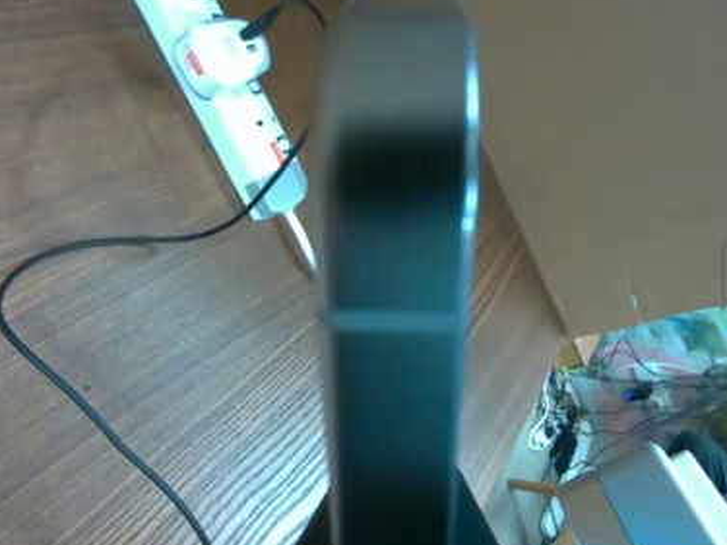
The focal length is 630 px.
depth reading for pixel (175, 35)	47.7cm.
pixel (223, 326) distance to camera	47.1cm.
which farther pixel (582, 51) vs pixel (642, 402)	Pixel (642, 402).
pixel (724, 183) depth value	69.5cm.
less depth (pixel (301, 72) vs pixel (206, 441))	Pixel (206, 441).
